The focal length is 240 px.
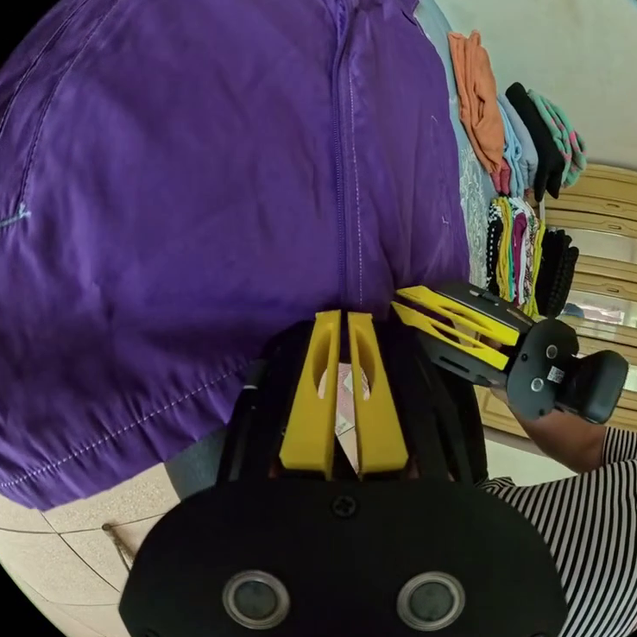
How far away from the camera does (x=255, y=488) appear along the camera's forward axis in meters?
0.051

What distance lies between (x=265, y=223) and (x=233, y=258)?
1.08 inches

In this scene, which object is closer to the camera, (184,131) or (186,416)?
(184,131)

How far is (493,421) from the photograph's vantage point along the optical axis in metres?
1.281

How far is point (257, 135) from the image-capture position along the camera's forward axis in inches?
4.41

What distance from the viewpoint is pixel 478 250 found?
1.787ft

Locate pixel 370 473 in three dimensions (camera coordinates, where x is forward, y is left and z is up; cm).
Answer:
(5.9, -1.4, -4.4)

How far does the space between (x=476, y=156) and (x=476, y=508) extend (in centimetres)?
76.8

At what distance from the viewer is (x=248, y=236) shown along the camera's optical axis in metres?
0.124

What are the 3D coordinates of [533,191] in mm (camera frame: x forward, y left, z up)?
(629, -825, 512)

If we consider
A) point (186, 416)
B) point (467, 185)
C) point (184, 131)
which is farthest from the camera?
point (467, 185)

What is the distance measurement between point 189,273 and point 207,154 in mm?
59

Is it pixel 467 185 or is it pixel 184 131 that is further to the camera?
pixel 467 185

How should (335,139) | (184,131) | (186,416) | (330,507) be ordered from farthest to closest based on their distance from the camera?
(335,139) > (186,416) > (184,131) > (330,507)

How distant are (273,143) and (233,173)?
3.4 cm

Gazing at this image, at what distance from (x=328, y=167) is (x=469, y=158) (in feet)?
1.782

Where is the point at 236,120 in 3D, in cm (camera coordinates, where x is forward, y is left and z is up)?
(10.1, 4.7, 10.5)

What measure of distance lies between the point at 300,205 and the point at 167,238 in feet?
0.267

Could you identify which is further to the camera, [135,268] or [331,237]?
[331,237]

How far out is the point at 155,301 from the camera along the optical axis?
101mm

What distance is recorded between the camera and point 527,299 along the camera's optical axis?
589 millimetres

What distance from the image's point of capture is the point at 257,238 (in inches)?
5.05

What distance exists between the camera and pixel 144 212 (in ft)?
0.279
